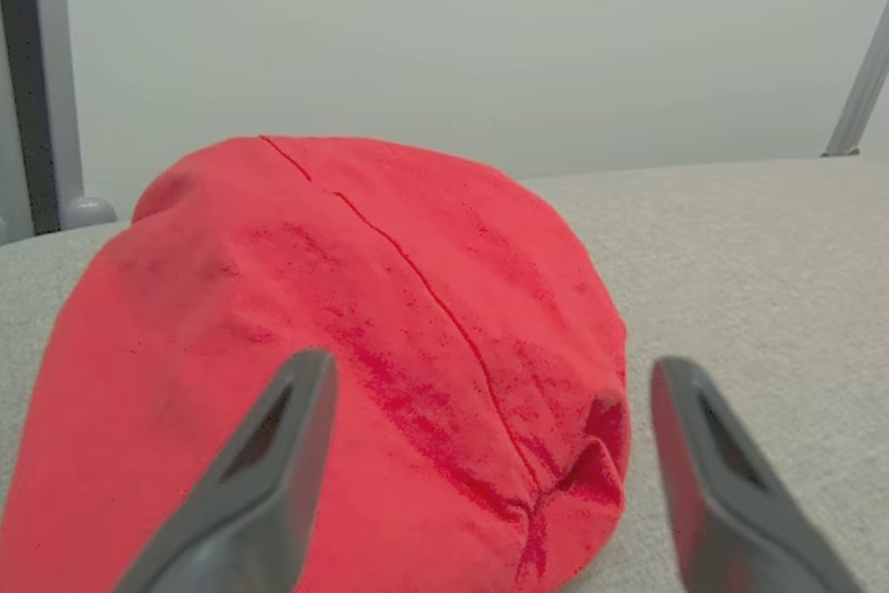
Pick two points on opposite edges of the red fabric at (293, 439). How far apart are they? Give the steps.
Real span: about 16.7 cm
Edge pixels: (31, 407), (622, 481)
Span in the image = sqrt((622 - 31)^2 + (481 - 407)^2) = 596 px
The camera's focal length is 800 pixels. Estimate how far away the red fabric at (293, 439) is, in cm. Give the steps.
Distance from the camera = focal length * real span / span in the image = 800 * 16.7 / 596 = 22.4 cm
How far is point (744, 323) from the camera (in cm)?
38.4
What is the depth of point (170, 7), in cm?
60.6
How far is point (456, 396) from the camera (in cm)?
21.0
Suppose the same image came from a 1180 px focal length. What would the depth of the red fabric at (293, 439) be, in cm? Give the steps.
Distance from the camera = focal length * real span / span in the image = 1180 * 16.7 / 596 = 33.1 cm
